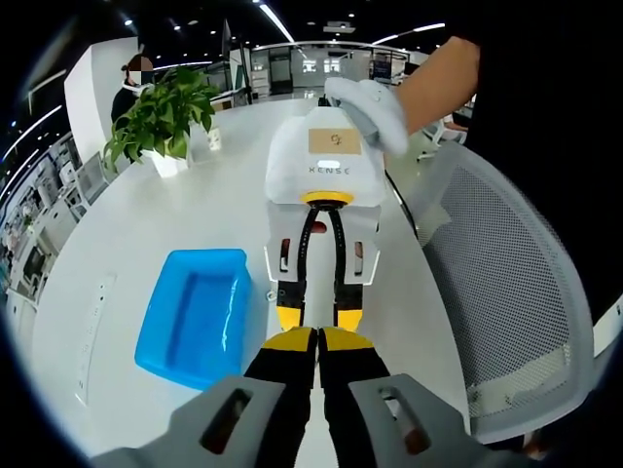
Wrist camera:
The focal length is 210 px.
Is the point at (382, 190) nearer the camera than the point at (204, 345) is? Answer in JSON.
Answer: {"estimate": true}
How far away from the viewer does the point at (298, 229) sit, in cm? Answer in JSON.
Answer: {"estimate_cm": 15.9}
Can you tell how far the point at (444, 387) is from the camera, in cm? Answer in JSON.
Answer: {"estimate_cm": 14.8}
What depth does the camera see the point at (244, 368) at, in cm? Answer in JSON.
Answer: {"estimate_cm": 18.3}
Distance of the point at (386, 270) from the lens, in cm? Answer in JSON.
Answer: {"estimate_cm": 27.1}
